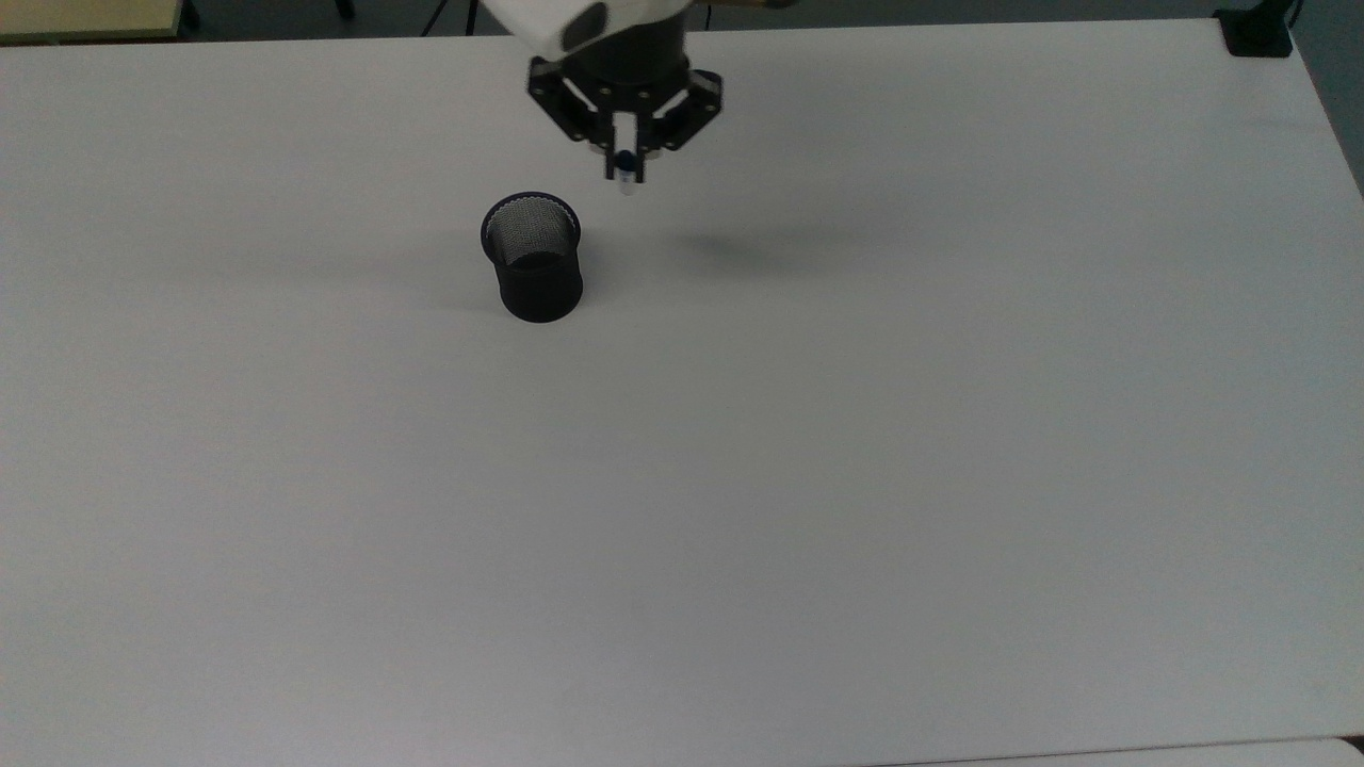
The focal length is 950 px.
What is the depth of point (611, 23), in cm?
52.4
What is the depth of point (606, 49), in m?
0.563
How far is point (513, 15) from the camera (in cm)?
50.3
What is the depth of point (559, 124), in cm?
65.7
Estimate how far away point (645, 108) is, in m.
0.629
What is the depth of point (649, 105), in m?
0.626
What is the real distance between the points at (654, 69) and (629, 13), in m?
0.061
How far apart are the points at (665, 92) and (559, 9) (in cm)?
13.7
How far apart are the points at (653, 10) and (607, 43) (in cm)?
4.1
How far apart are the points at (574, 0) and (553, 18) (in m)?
0.015
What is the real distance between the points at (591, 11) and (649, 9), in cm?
3.8
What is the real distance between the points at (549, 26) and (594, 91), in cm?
12.1
